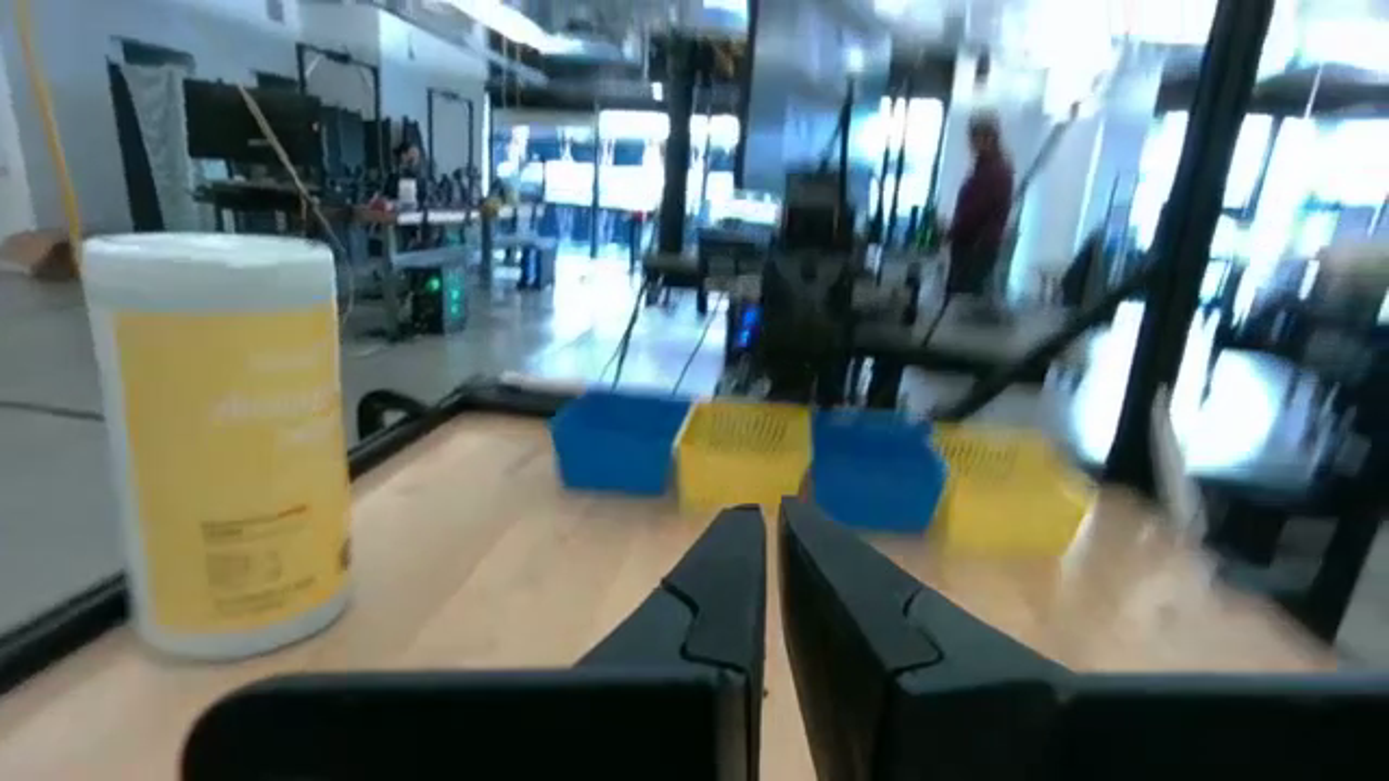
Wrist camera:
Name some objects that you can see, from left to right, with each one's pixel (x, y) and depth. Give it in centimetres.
1. yellow and white canister: [218, 354], 32.6 cm
2. black computer monitor: [220, 124], 428.6 cm
3. black computer monitor: [343, 131], 476.1 cm
4. black computer monitor: [378, 148], 497.8 cm
5. black computer tower: [437, 293], 499.5 cm
6. blue plastic basket: [604, 441], 59.0 cm
7. blue plastic basket: [873, 471], 54.8 cm
8. yellow plastic basket: [1008, 491], 53.0 cm

